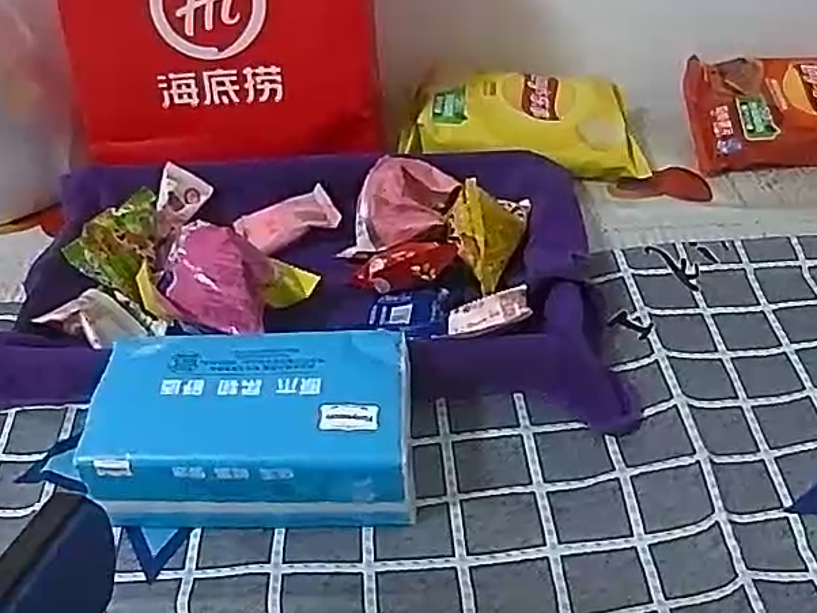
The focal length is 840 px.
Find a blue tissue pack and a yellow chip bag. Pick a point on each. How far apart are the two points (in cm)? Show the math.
Blue tissue pack: at (252, 428), depth ≈ 36.2 cm
Yellow chip bag: at (530, 120), depth ≈ 63.8 cm
Offset in the image plane ≈ 23.4 cm
Depth offset = 63.8 − 36.2 = 27.6 cm
Straight-line distance = √(offset in the image plane² + depth offset²) = √(23.4² + 27.6²) = 36.2 cm
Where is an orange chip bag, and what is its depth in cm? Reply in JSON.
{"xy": [795, 113], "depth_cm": 66.0}
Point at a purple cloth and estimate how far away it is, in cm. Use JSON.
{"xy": [21, 364], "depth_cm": 42.4}
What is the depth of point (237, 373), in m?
0.386
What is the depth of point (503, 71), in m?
0.722
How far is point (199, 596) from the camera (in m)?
0.345
